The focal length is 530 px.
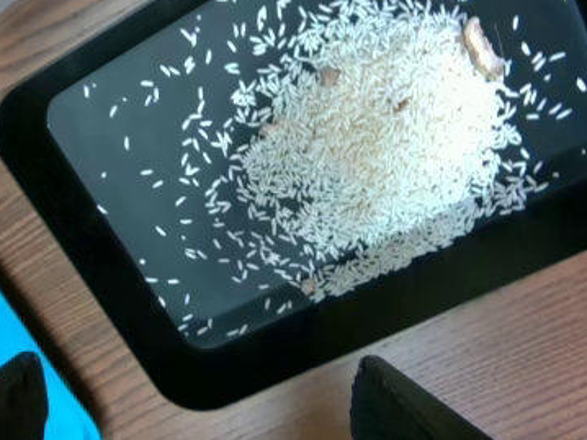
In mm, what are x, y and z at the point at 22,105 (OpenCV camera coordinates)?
(-131, -55, 236)

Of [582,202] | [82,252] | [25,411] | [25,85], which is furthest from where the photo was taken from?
[582,202]

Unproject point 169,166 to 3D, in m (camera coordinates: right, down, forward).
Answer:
(-0.065, -0.028, 0.269)

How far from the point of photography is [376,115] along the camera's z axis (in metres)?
0.27

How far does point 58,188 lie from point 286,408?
0.617 feet

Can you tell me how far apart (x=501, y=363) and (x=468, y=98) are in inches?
6.14

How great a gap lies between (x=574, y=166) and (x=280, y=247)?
152 millimetres

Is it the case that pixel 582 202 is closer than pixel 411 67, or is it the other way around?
pixel 411 67

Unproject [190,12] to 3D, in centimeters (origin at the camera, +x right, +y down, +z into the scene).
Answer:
(-4.9, -10.0, 24.5)

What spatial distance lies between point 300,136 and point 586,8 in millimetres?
142

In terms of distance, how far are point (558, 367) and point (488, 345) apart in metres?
0.04

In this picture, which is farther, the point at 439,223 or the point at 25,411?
the point at 439,223

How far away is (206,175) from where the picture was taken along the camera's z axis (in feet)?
0.90

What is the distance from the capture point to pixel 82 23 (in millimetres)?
244

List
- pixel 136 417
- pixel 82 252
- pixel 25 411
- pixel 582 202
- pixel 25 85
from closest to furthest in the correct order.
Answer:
pixel 25 411, pixel 25 85, pixel 82 252, pixel 582 202, pixel 136 417

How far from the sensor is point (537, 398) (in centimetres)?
34.3

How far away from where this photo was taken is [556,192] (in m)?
0.30

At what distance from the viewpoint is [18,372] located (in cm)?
7.9

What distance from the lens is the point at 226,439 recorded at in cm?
33.6

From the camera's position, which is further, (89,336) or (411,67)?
(89,336)

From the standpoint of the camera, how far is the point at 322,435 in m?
0.34

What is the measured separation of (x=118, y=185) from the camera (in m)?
0.27

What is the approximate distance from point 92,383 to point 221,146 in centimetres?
16.9
